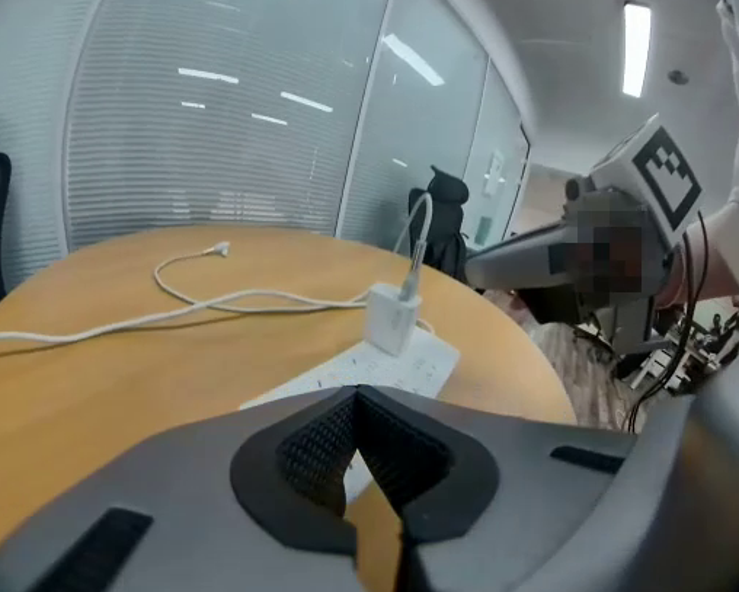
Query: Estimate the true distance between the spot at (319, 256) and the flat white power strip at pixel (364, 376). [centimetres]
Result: Around 42 centimetres.
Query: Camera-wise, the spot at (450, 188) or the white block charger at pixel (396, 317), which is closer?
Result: Going with the white block charger at pixel (396, 317).
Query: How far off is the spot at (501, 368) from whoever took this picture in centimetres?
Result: Roughly 27 centimetres.
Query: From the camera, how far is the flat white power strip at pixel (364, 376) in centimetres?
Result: It's roughly 18 centimetres from the lens.
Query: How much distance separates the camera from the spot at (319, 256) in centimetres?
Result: It's roughly 54 centimetres from the lens.
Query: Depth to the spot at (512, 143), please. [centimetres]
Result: 189 centimetres or so.
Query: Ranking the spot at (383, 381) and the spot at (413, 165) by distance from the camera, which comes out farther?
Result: I'd go with the spot at (413, 165).
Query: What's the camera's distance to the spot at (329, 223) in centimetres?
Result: Its depth is about 95 centimetres.
